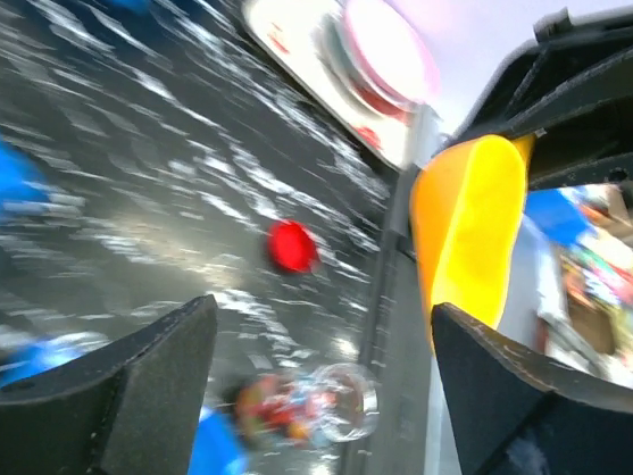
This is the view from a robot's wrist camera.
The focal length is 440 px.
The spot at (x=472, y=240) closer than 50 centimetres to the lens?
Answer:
Yes.
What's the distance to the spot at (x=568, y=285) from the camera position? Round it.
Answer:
Approximately 112 centimetres.
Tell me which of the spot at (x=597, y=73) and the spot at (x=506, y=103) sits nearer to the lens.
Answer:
The spot at (x=597, y=73).
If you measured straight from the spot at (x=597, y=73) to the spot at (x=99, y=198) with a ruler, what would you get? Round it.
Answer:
Approximately 40 centimetres.
